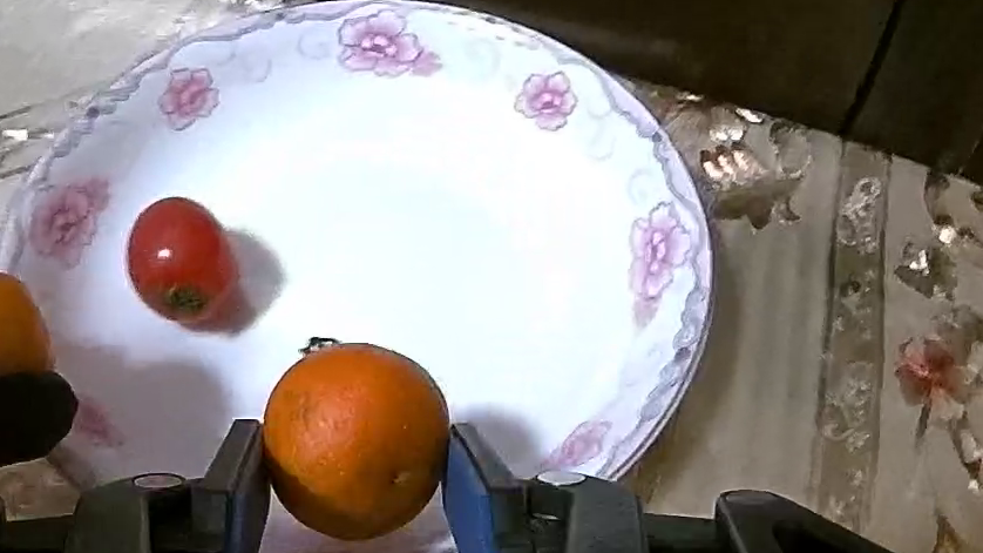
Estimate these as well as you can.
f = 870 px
Q1. Teleop here, how wide is the orange @ <357, 419> so I can set the jaws, in centimeters? No need to be exact. Return JSON.
A1. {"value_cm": 3}

Q2. Hey, how wide's the dark red tomato, in centimeters? No need to be exact. Return JSON.
A2. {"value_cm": 3}

Q3. How far apart, point to point, are the dark red tomato @ <181, 265> and the orange @ <357, 419>, in centimeters? No need to be exact. Return JSON.
A3. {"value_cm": 9}

Q4. How far is the dark red tomato from where the picture was taken, in centimeters? No need to be exact. Return JSON.
A4. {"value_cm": 21}

Q5. Tell me how far into the scene the white flowered plate sits, measured from the camera. Use centimeters. No need to be exact. Return JSON.
A5. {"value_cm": 25}

